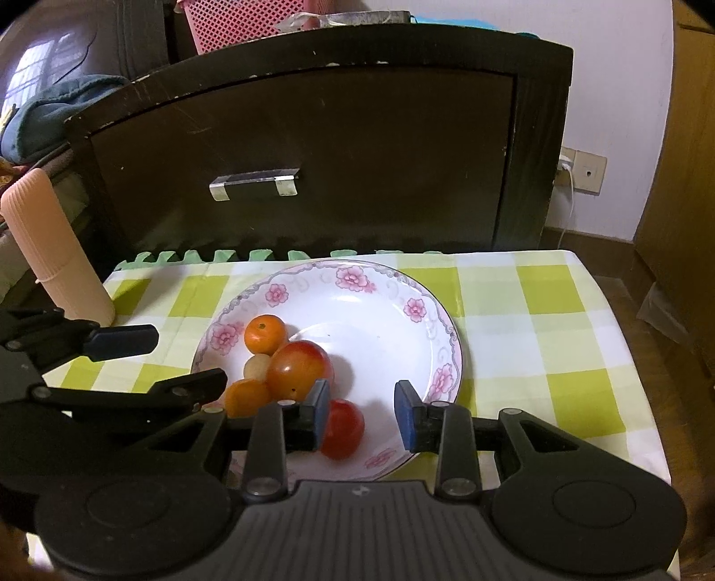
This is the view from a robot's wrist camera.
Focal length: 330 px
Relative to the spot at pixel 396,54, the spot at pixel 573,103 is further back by 11.0 inches.
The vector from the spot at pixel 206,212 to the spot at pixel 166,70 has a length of 6.6 inches.
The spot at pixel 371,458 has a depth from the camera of 7.0 inches.
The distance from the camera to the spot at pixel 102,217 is 13.7 inches.
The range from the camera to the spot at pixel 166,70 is 8.3 inches.
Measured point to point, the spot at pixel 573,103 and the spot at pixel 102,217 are 33.8 inches apart.
